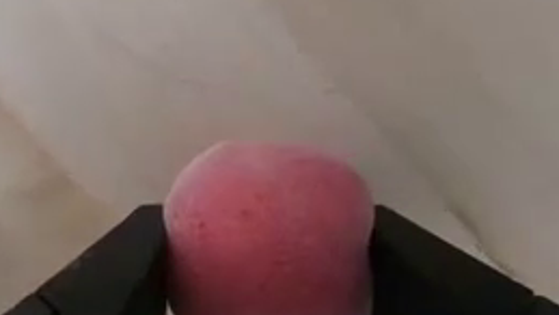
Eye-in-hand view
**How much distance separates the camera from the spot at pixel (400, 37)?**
12.4 centimeters

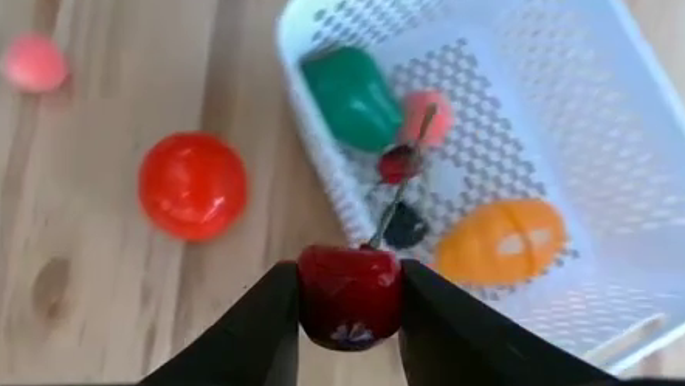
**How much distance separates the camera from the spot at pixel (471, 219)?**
26.8 centimeters

